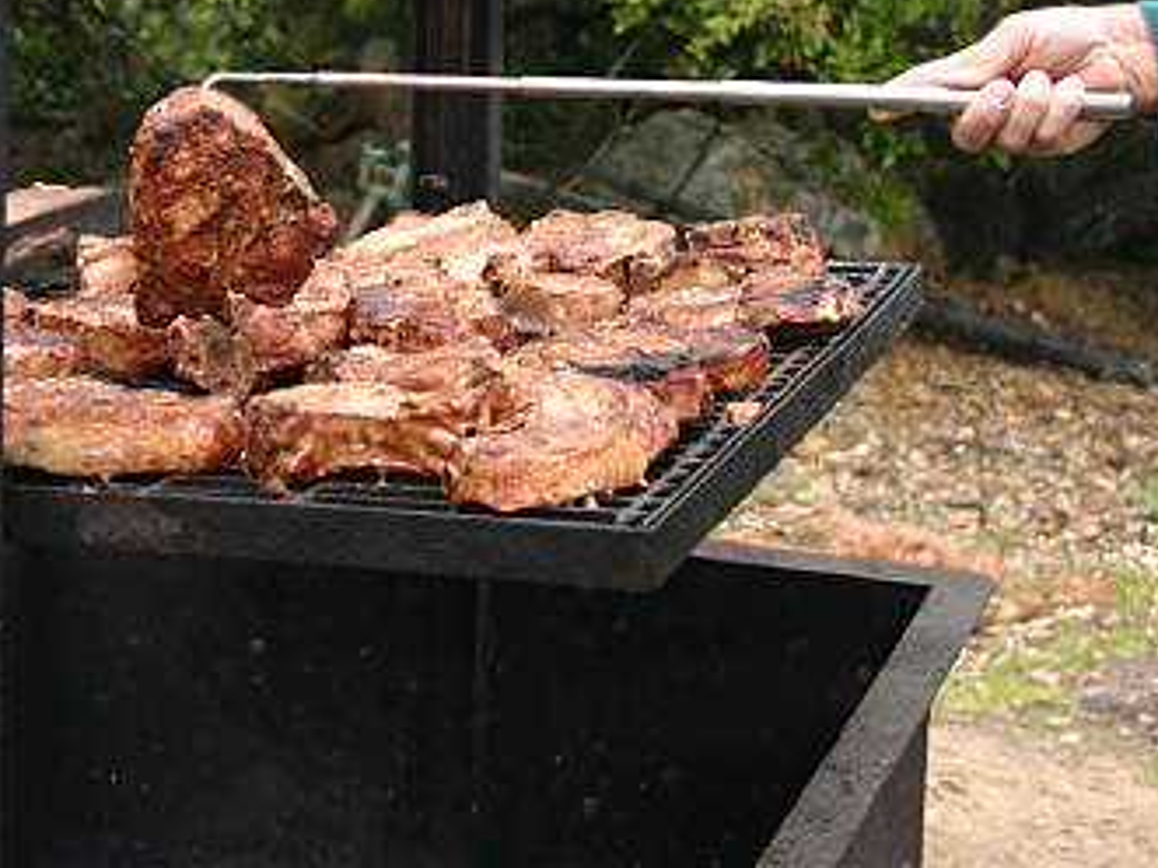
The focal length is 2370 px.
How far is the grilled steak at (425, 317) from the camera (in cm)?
231.4
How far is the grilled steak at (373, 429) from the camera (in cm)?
190.5
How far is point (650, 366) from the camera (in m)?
2.19
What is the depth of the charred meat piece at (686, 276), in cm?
263.1
